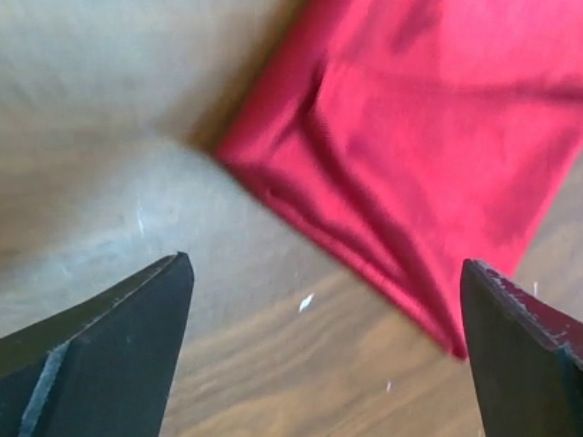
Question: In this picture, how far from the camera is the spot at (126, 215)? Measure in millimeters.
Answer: 201 millimeters

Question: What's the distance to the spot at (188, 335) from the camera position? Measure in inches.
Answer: 9.0 inches

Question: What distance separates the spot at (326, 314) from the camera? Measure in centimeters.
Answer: 26.9 centimeters

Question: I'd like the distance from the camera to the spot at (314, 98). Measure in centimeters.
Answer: 19.9 centimeters

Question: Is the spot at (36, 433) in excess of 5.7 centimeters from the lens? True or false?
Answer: true

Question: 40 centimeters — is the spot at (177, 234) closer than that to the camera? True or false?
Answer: true

